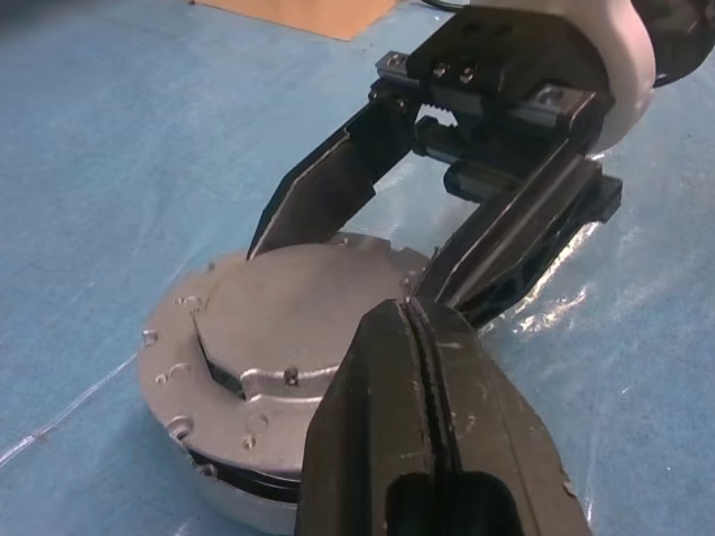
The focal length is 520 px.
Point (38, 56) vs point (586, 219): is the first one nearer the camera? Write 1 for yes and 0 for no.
0
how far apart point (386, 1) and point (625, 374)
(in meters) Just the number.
0.415
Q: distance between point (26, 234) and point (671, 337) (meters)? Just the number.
0.287
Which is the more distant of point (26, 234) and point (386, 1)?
point (386, 1)
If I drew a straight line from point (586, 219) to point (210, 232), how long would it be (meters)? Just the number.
0.166
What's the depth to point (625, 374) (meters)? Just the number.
0.199
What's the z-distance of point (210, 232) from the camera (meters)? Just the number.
0.238
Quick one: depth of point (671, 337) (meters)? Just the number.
0.216
